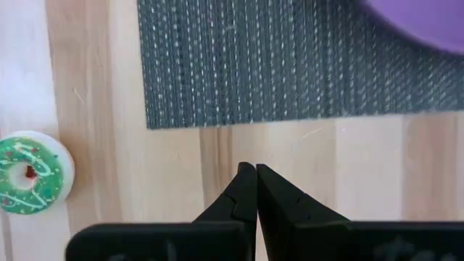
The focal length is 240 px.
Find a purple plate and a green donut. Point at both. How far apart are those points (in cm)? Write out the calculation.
Purple plate: pixel (428, 19), depth ≈ 13.7 cm
Green donut: pixel (25, 152), depth ≈ 13.0 cm
Difference in the image plane ≈ 24.3 cm
Depth difference = 13.7 − 13.0 = 0.7 cm
Total distance = √(difference in the image plane² + depth difference²) = √(24.3² + 0.7²) = 24.3 cm
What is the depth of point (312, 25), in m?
0.145
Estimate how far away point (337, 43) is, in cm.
14.6
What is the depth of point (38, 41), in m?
0.145
